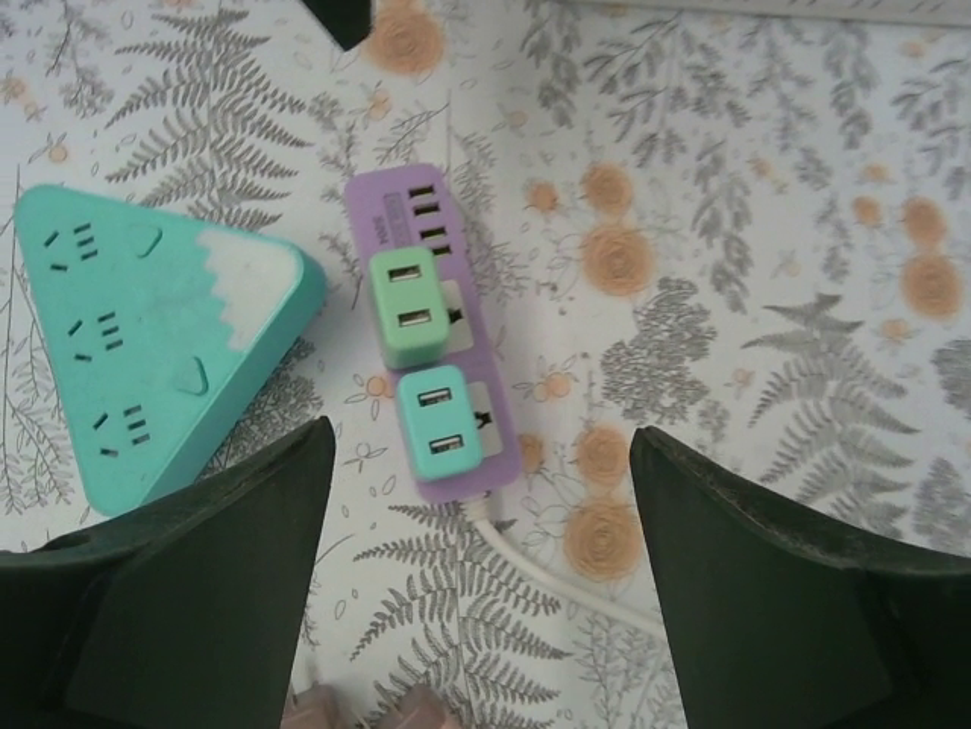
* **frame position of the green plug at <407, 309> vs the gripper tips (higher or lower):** higher
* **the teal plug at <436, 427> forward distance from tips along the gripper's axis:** 42 millimetres
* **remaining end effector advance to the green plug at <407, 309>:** 79 millimetres
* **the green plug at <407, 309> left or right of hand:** left
